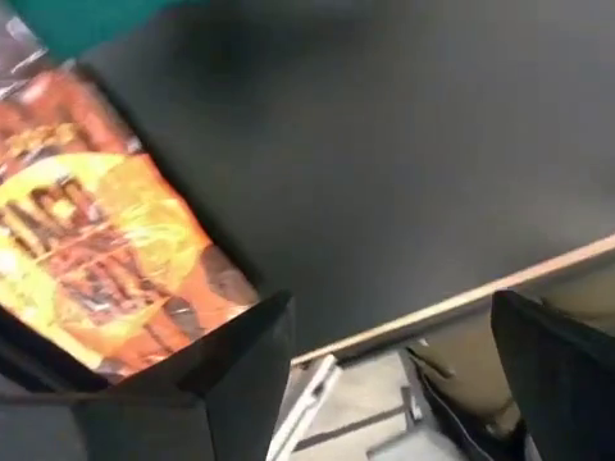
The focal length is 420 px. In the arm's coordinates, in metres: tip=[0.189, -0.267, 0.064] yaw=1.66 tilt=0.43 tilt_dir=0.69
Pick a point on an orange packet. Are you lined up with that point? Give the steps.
Orange packet: pixel (73, 243)
Spot straight below the gripper: (334, 160)
Gap right in the image ≈ -0.101 m
Gap up in the image ≈ -0.014 m
Image right, in the arm's axes = (cos(yaw), sin(yaw)) = (cos(1.66), sin(1.66)) = (-0.089, 0.996)
Image up, in the arm's axes = (-sin(yaw), cos(yaw)) = (-0.996, -0.089)
Move = gap right * image right + gap up * image up = -0.101 * (-0.089, 0.996) + (-0.014) * (-0.996, -0.089) = (0.023, -0.099) m
Target = tip + move = (0.189, -0.267) + (0.023, -0.099) = (0.212, -0.366) m
Distance to move = sqrt(0.023^2 + (-0.099)^2) = 0.102 m
Lined up (within 0.02 m)? 0.102 >= 0.02, so no
